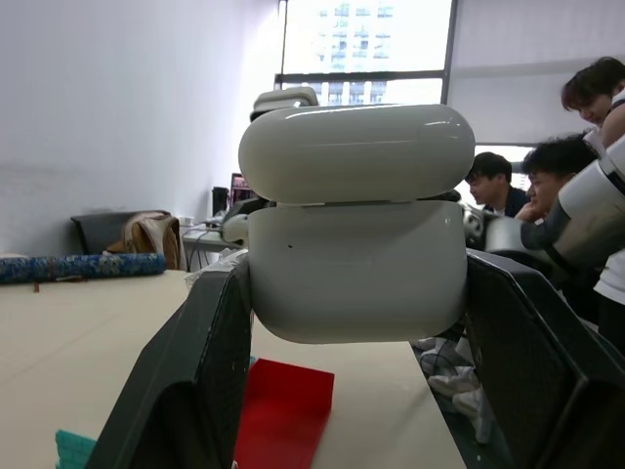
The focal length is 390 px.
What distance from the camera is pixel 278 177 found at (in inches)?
3.26

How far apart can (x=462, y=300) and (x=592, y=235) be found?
12.90 inches

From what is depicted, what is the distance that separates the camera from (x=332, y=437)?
1.051 ft

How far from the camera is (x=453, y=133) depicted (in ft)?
0.259

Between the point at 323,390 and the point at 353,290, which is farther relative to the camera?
the point at 323,390

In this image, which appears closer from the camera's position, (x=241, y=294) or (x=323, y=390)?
(x=241, y=294)

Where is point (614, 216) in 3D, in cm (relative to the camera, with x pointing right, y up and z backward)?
(25.8, 1.9, -31.8)

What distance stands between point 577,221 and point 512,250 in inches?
2.42

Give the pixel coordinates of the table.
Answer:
(391, 401)

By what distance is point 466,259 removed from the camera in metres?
0.091

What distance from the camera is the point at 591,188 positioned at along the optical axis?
0.329 metres

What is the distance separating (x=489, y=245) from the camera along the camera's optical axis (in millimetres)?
394

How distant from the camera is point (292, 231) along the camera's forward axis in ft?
0.295

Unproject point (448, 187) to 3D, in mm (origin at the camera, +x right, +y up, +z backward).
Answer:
(31, 11, -85)

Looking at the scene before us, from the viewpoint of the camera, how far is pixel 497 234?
0.394 m

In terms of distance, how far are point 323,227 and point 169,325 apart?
3.9cm

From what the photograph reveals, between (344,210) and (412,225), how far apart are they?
0.016 meters

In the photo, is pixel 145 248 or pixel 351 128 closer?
pixel 351 128
